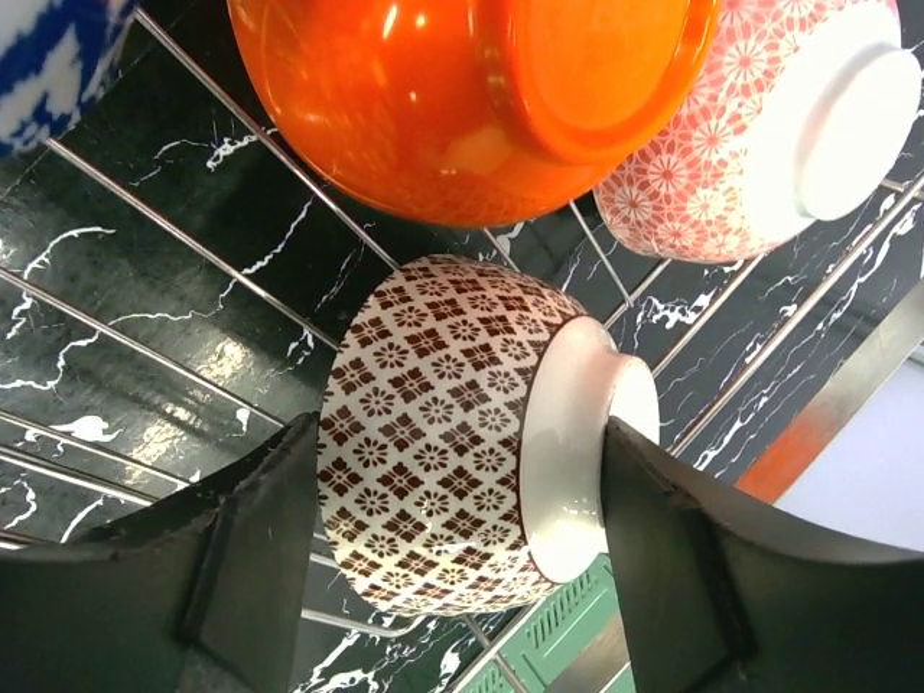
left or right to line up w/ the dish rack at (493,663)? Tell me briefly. Right!
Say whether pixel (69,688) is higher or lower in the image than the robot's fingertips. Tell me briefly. In the image, pixel (69,688) appears lower than the robot's fingertips.
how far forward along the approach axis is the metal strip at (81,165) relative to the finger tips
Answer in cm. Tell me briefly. 4.6 cm more.
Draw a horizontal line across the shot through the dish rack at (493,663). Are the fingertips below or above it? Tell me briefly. In the shot, the fingertips are above the dish rack at (493,663).
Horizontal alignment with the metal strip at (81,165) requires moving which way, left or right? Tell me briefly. I'm going with left.
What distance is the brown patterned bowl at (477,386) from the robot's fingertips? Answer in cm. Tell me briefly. I'd put it at 2.2 cm.
